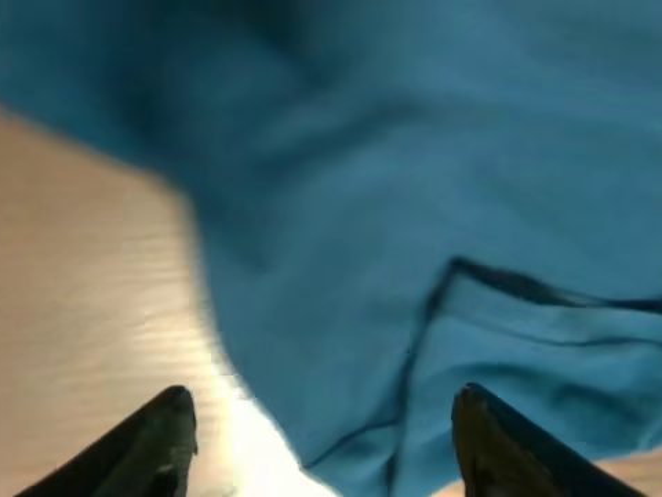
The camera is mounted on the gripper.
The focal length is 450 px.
Measured from the camera, the farther of pixel <410, 384> and pixel <422, 164> is pixel <410, 384>.
Measured from the camera, the farther of pixel <544, 60> and pixel <625, 279> is pixel <625, 279>.
Measured from the camera, the farther of pixel <533, 134> and pixel <407, 475> is pixel <407, 475>.
The distance from the camera to pixel <142, 218> comes out to 17.7 cm.
